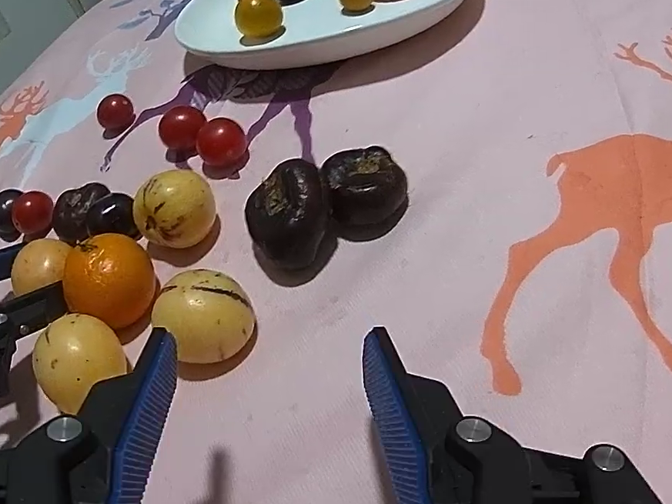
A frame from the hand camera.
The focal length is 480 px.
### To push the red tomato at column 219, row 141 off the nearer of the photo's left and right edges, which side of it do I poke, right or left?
right

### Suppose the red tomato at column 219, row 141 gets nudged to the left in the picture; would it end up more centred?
no

